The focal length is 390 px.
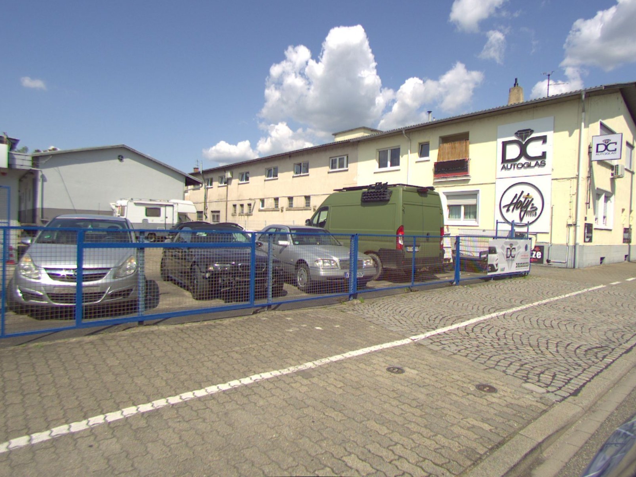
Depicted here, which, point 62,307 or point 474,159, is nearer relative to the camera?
point 62,307

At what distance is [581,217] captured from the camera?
55.4 ft

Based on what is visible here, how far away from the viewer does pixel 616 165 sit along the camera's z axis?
19.5m

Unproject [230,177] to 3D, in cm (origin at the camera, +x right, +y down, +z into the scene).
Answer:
(-880, -588, 3953)

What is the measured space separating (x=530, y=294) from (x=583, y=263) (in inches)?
387

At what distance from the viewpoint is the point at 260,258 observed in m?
6.32

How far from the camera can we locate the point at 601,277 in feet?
44.8

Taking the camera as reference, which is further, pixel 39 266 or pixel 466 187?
pixel 466 187

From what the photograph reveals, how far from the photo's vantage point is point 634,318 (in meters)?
7.15

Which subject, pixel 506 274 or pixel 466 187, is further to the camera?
pixel 466 187

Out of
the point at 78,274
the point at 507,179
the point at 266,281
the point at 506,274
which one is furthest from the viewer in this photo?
the point at 507,179

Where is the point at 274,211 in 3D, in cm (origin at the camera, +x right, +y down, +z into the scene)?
(-381, -226, 3399)

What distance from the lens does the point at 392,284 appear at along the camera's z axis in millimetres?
9597

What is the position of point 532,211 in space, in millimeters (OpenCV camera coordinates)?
(9901, -1212, 18342)

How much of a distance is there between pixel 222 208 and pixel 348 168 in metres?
18.3

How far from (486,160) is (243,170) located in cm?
2382

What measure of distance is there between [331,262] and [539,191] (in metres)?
14.0

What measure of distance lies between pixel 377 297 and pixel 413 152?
55.6 feet

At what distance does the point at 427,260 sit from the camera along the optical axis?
9.35 metres

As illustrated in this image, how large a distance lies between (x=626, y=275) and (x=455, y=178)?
8810 millimetres

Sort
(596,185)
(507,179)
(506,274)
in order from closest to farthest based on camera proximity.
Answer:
(506,274) → (596,185) → (507,179)

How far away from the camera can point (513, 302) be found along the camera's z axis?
808 cm

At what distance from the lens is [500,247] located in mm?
11769
